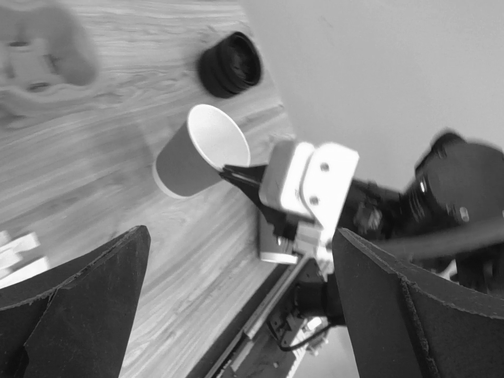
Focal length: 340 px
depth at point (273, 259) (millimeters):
588
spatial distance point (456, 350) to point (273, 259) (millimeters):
532
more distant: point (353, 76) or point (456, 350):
point (353, 76)
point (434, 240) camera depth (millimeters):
204
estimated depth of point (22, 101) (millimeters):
294
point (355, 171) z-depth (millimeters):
822
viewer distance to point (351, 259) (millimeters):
125
